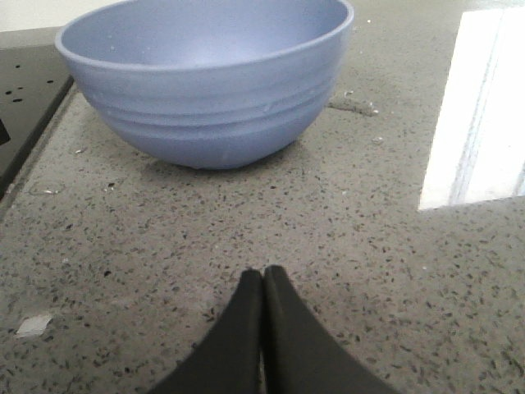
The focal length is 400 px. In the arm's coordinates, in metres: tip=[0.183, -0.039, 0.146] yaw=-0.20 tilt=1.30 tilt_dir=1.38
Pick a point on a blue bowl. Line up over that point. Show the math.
Blue bowl: at (205, 74)
Spot straight below the gripper: (275, 358)
Offset right in the picture ≈ -0.019 m
Offset up in the picture ≈ 0.072 m
Picture right, in the arm's axes = (cos(yaw), sin(yaw)) = (cos(-0.20), sin(-0.20)) = (0.980, -0.199)
Picture up, in the arm's axes = (-sin(yaw), cos(yaw)) = (0.199, 0.980)
Move = offset right × picture right + offset up × picture up = -0.019 × (0.980, -0.199) + 0.072 × (0.199, 0.980) = (-0.004, 0.074) m
New position = tip + move = (0.183, -0.039) + (-0.004, 0.074) = (0.179, 0.035) m
Distance to move = √((-0.004)² + 0.074²) = 0.074 m
Lined up before the move (within 0.02 m)? 0.074 ≥ 0.02, so no
